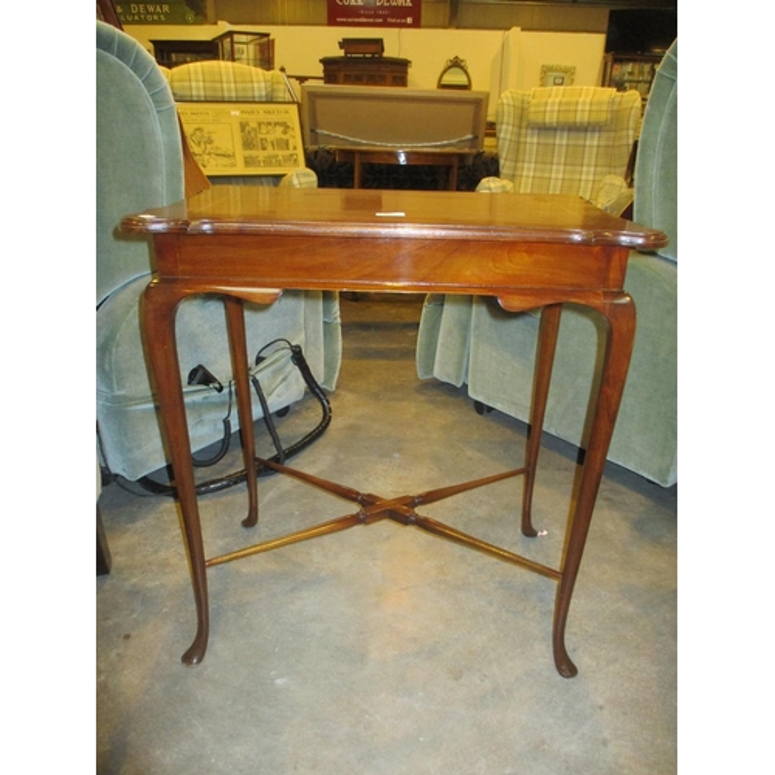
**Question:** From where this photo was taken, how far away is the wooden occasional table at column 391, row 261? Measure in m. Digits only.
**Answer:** 1.066

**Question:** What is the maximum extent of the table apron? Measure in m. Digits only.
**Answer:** 0.627

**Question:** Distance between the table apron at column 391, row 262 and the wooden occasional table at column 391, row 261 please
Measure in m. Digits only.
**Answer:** 0.002

